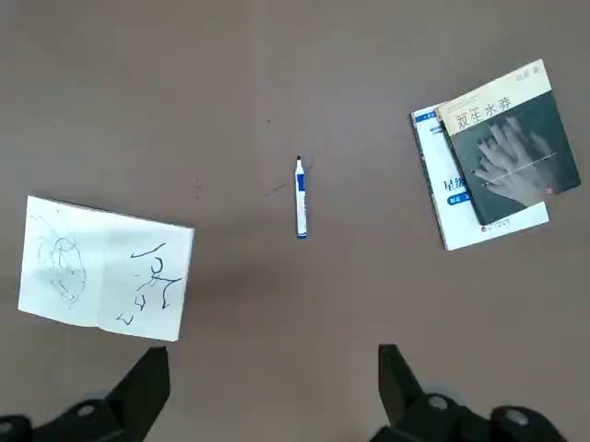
So how far is the point at (117, 325) from the notebook located at (105, 267)?
Options: 13.5 inches | 2.4 inches | 4.2 inches | 7.6 inches
4.2 inches
I want to know how far the point at (34, 215) is from the camera.
Options: 11.4 inches | 24.2 inches | 16.6 inches | 35.2 inches
24.2 inches
Does the notebook located at (105, 267) fall at a range of less than 20 inches from the camera?
Options: No | Yes
No
From where this photo was taken, how far away is the marker located at (300, 198)?
Options: 41.4 inches | 23.4 inches
23.4 inches
